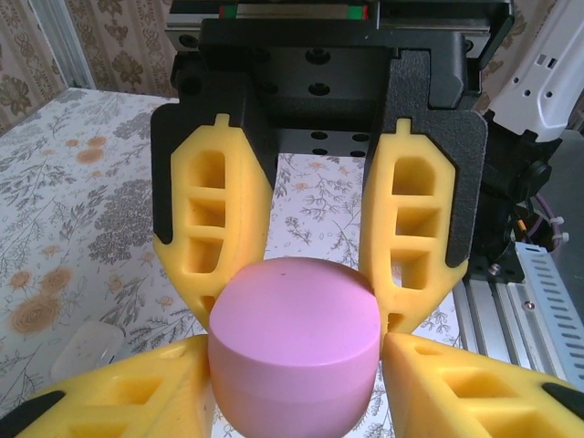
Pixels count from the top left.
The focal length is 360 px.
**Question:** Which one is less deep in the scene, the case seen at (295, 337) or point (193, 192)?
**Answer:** The case seen at (295, 337)

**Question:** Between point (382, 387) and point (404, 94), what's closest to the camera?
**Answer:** Point (404, 94)

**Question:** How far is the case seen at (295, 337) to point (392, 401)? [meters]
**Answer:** 0.03 m

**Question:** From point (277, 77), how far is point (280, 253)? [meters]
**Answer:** 0.33 m

